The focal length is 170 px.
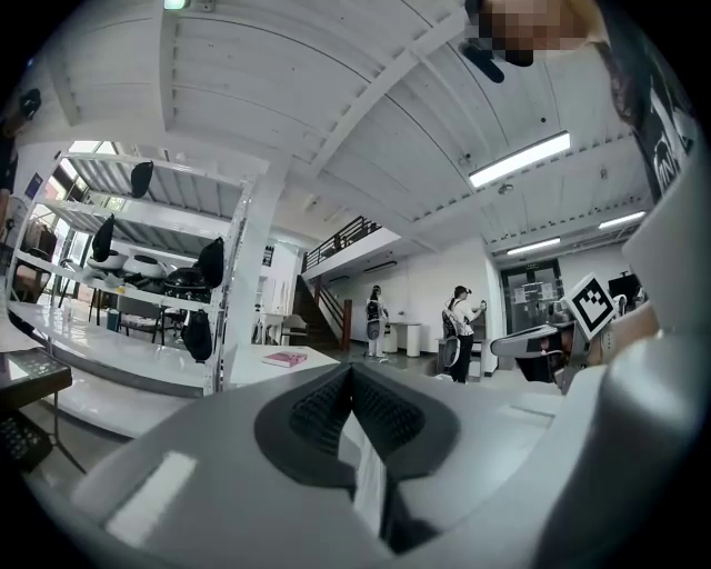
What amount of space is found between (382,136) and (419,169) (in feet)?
2.241

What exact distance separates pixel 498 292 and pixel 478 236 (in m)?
1.575

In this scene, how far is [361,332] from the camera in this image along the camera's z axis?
5.309 m

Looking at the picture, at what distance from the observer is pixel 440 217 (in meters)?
2.565

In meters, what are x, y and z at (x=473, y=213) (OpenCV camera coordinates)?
(2.221, -1.255, 2.521)

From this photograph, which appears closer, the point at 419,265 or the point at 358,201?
the point at 358,201

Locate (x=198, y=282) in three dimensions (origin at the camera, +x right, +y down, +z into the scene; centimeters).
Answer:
(-99.2, 0.0, 86.2)

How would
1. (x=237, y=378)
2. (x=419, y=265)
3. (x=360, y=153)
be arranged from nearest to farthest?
1. (x=237, y=378)
2. (x=360, y=153)
3. (x=419, y=265)

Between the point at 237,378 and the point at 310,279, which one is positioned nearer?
the point at 237,378

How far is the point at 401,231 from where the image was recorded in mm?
2964

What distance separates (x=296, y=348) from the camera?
1358 millimetres

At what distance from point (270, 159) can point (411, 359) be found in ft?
13.183

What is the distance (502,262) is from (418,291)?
9.662 ft

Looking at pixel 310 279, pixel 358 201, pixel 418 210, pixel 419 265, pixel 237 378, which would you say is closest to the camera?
pixel 237 378

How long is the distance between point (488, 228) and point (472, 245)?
485 millimetres

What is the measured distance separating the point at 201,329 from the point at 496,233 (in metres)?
4.769

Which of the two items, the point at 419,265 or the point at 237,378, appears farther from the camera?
the point at 419,265

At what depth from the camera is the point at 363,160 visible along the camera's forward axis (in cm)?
183.0

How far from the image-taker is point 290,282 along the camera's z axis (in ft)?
11.645

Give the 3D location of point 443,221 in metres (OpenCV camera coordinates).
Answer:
(1.581, -1.051, 2.566)

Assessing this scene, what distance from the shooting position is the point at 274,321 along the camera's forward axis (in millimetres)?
3169

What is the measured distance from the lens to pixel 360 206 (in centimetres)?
234.6

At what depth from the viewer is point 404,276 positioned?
4420 millimetres
